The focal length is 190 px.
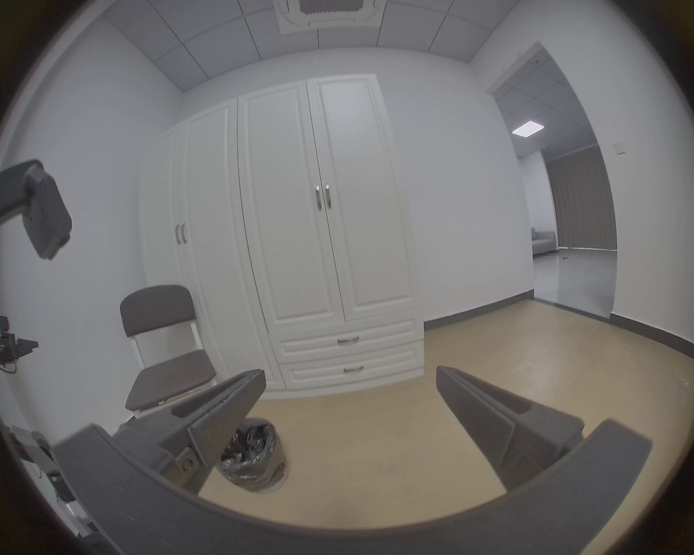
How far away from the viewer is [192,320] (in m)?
0.785

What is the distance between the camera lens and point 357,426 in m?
0.728

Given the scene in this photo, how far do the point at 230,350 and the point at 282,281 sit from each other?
0.519 meters

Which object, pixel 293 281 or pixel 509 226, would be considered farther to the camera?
pixel 509 226

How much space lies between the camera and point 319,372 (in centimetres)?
94.3

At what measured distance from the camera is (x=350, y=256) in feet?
2.833

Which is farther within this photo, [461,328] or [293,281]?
[461,328]

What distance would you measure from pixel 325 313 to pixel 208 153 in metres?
1.064

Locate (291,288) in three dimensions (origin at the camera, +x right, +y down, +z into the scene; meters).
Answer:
(-0.264, 0.048, 0.870)

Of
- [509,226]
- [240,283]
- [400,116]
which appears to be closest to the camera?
[240,283]

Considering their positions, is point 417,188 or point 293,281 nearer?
point 293,281

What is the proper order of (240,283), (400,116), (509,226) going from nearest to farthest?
(240,283)
(400,116)
(509,226)

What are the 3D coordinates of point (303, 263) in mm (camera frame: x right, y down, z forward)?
(-202, -69, 857)

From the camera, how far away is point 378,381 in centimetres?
97.7

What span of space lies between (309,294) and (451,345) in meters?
1.091

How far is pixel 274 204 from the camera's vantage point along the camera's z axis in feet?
2.652

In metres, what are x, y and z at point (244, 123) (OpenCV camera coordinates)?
(-0.537, -0.816, 0.730)

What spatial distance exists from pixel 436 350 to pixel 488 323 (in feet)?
2.046

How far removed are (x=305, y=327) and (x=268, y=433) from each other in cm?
49.9

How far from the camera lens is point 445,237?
1429mm

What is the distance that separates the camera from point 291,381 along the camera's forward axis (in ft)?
3.098

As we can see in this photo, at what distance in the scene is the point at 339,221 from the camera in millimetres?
837

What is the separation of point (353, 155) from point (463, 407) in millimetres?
967
